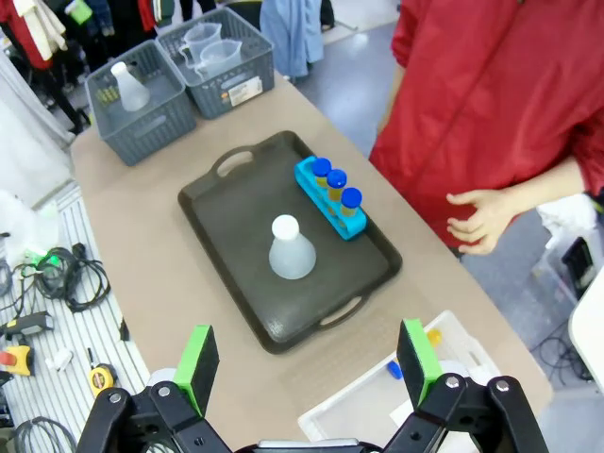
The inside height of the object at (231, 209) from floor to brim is 2.3 cm.
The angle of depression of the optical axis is 64 deg.
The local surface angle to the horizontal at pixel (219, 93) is 85 deg.
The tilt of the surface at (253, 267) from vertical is 90 deg.
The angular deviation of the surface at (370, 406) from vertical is 88 deg.
